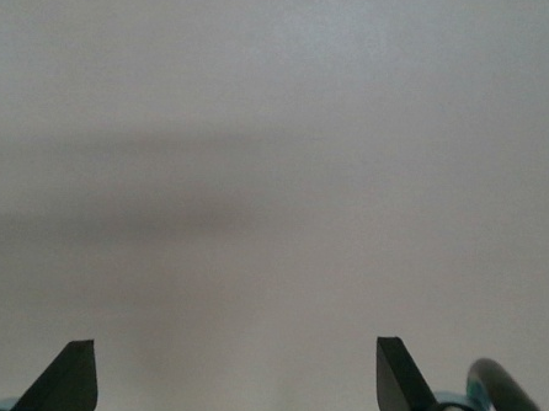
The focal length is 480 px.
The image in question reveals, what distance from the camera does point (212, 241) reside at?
63.2 centimetres

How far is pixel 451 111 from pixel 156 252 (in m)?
0.420

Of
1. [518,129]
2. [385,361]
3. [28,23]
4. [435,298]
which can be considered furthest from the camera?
[435,298]

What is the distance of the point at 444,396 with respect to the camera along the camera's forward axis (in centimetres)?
68.3

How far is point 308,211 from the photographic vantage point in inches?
24.53

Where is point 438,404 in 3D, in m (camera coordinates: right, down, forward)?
(0.040, 0.048, 0.118)

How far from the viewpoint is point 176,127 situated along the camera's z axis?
58.9cm

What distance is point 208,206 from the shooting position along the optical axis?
2.028ft

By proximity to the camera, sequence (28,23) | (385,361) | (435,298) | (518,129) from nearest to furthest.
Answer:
(385,361)
(28,23)
(518,129)
(435,298)

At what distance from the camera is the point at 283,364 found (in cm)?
68.5

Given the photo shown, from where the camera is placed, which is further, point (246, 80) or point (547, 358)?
point (547, 358)

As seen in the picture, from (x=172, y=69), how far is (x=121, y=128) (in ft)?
0.324

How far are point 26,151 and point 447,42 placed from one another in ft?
1.775

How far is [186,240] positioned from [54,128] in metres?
0.218

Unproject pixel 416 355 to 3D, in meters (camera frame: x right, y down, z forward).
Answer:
(0.200, 0.210, 0.686)

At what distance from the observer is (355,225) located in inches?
24.80

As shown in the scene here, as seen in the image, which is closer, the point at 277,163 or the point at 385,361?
the point at 385,361

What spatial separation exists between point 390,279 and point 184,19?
1.408ft

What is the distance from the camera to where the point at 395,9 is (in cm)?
55.5

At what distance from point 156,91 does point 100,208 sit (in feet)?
0.557

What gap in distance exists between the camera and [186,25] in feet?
1.822

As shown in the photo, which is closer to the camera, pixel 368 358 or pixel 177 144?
pixel 177 144

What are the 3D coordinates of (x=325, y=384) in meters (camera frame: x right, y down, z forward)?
(0.072, 0.254, 0.696)
